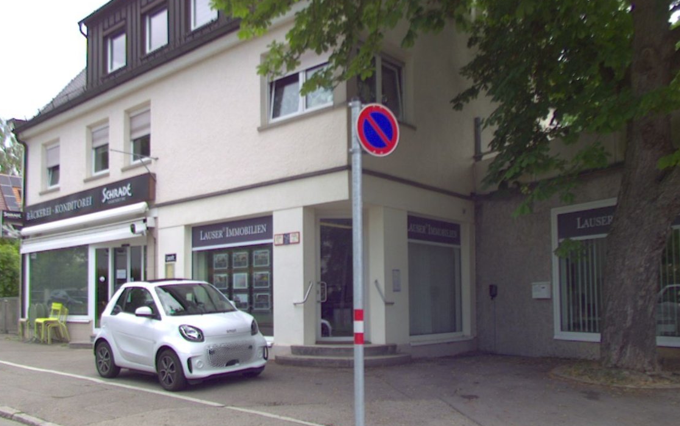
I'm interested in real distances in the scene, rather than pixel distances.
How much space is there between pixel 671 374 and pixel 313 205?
5.98 m

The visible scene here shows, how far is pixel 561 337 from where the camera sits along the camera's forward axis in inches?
454

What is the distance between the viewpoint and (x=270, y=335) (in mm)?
10746

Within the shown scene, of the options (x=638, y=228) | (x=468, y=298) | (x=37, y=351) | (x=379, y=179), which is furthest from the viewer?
(x=37, y=351)

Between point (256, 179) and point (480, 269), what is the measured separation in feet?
17.5

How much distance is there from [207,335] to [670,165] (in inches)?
254

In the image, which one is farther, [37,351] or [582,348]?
[37,351]

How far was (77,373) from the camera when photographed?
10408mm

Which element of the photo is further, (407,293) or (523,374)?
(407,293)

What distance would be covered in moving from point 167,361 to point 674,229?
24.2 feet

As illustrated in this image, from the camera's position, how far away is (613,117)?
27.9ft

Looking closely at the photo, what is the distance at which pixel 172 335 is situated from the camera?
8.22 meters

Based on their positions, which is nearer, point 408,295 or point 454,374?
point 454,374

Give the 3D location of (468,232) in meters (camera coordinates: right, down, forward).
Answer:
(2.79, 0.45, 13.58)

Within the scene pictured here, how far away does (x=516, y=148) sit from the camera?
32.1 ft

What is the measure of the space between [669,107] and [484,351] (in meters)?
6.90

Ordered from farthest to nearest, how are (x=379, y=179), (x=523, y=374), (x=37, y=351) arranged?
(x=37, y=351)
(x=379, y=179)
(x=523, y=374)

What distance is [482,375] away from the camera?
9.40 meters

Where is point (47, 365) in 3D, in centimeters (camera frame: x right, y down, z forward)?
(-588, 295, 1161)

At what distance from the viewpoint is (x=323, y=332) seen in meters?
11.4

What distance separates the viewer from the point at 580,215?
11.4m

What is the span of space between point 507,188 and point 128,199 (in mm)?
8481

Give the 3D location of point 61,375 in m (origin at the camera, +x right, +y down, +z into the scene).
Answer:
(-4.90, 2.77, 10.20)
